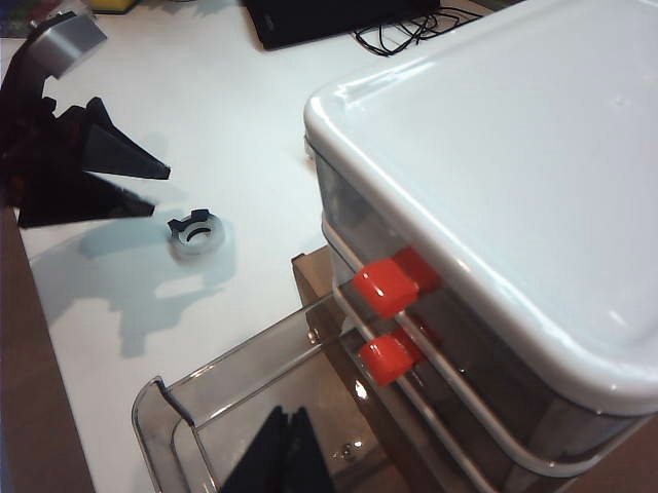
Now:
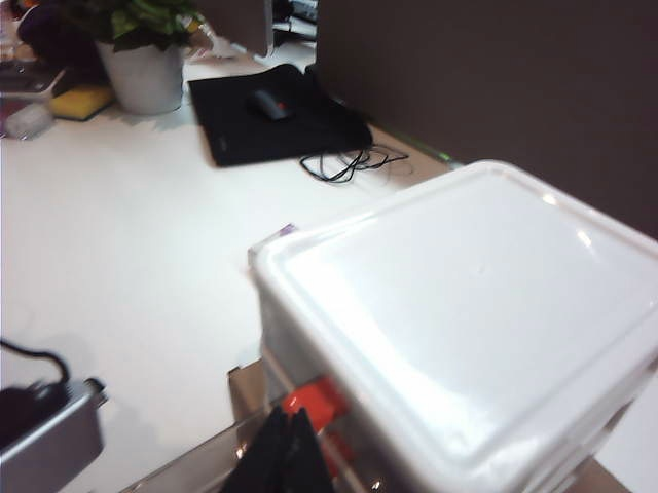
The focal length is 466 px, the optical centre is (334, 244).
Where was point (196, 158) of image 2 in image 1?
[243, 43]
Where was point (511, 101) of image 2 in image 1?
out of view
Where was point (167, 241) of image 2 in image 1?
[220, 134]
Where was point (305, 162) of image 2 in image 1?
[363, 36]
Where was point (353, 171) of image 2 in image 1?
[418, 40]
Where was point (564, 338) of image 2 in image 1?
out of view
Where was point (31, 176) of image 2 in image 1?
[79, 76]
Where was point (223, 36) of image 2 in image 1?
out of view
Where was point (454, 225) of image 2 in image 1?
[574, 47]
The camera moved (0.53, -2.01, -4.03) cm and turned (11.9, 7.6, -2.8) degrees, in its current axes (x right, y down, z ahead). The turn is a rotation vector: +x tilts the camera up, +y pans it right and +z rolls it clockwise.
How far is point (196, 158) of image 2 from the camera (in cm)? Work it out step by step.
Match in image 1: (243, 43)
Lens distortion: small
Corrected for the turn = (243, 43) rotated by (-11.9, -7.6, 2.8) degrees = (192, 140)
Parallax in y = 140 − 158 = -18 px
Pixels from centre = 140 − 244 = -104 px
Depth = (focal length × move down − pixels from centre × move ahead) ÷ parallax = (466 × (-2.01) − (-104) × (-4.03)) ÷ (-18) = (-936.66 − 419.12) ÷ (-18) = -1355.78 ÷ (-18) = 75.3 cm
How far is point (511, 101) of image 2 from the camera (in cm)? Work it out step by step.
Match in image 1: out of view, so can't triangulate
Depth ≈ 61.1 cm
